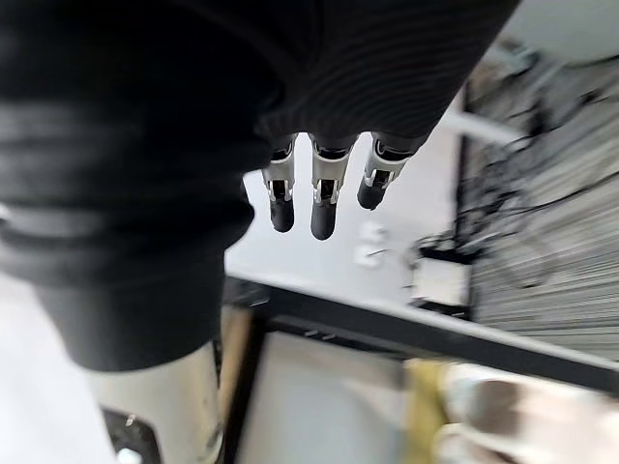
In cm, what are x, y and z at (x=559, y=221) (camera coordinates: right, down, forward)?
(71.5, -6.0, 80.1)

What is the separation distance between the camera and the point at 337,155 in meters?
0.129

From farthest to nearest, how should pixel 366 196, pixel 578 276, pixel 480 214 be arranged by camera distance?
1. pixel 480 214
2. pixel 578 276
3. pixel 366 196

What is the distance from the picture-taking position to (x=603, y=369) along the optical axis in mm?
296

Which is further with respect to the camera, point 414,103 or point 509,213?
point 509,213

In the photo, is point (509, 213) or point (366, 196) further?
point (509, 213)

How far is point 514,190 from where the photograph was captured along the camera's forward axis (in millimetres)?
985

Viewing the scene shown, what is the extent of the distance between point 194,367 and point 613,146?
1.050m

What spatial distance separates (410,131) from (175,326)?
0.076m

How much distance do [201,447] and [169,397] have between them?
0.043 metres

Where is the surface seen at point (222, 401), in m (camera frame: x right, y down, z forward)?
(-0.096, 0.197, 0.366)

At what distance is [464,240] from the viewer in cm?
116.1

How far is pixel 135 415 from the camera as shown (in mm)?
81

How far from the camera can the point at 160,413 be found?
0.089m

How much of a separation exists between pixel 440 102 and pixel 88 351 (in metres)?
0.099

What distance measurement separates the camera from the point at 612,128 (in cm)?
71.1

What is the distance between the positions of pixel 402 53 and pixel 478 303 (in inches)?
45.99

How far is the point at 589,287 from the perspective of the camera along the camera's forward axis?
68.3 cm

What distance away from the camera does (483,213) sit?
110.1 cm

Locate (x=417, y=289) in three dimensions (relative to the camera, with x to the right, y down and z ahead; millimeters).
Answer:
(458, 179, 1143)

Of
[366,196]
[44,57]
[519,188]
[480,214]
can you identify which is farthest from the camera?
[480,214]

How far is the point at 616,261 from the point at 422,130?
34.58 inches

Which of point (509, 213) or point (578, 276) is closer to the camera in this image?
point (578, 276)
